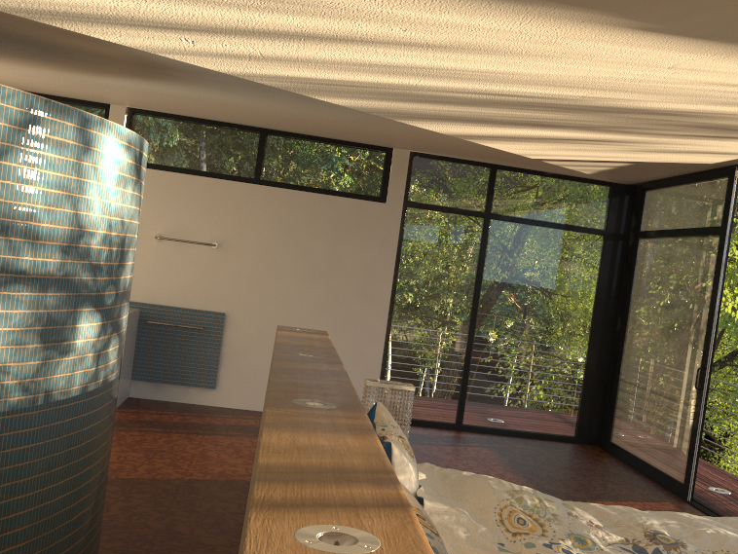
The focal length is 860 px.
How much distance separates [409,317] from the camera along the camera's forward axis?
786 cm

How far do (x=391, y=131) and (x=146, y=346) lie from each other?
12.0ft

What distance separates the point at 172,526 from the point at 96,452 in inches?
67.1

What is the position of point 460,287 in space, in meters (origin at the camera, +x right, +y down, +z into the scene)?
(0.84, 0.10, 7.90)

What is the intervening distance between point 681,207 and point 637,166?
1053mm

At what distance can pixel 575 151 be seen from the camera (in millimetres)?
5114

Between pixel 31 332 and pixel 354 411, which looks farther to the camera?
pixel 354 411

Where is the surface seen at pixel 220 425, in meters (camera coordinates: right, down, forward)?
(-1.17, 1.17, 6.82)

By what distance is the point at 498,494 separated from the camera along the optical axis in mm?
2913

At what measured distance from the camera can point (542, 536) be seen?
2.70m

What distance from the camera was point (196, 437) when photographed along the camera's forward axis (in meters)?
6.31

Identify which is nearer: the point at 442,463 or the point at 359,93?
the point at 359,93

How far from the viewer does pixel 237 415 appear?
734cm

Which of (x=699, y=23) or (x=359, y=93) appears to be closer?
(x=699, y=23)

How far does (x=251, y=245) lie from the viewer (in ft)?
25.0

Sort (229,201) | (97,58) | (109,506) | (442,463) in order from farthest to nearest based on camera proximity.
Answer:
(229,201), (442,463), (109,506), (97,58)

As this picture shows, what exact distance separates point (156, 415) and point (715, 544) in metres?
4.91

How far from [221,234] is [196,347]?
1.01 m

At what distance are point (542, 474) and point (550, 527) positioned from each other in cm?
388

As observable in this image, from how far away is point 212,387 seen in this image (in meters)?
7.59

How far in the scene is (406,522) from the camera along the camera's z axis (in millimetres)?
1526

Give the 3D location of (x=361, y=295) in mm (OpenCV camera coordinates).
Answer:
(-63, 167, 7705)

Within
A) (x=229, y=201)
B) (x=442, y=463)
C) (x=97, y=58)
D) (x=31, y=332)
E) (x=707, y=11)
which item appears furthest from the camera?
(x=229, y=201)
